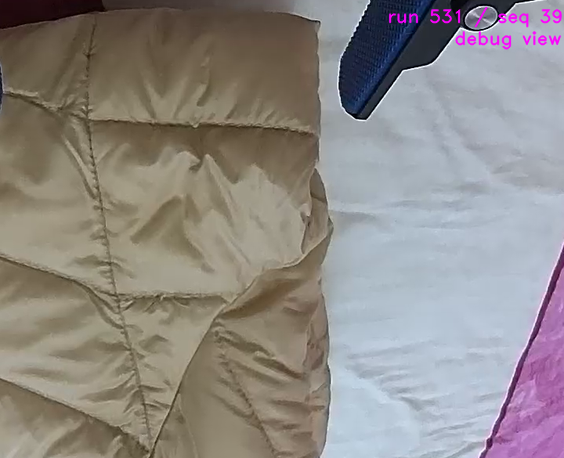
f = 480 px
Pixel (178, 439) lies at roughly 0.150 meters from the camera.
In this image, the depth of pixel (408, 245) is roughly 0.265 meters.
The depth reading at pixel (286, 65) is 0.124 meters.
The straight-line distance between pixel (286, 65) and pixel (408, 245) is 0.166 meters.
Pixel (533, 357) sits 0.374 meters from the camera.
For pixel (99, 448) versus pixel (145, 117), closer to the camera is pixel (145, 117).
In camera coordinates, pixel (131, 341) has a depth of 0.140 meters.
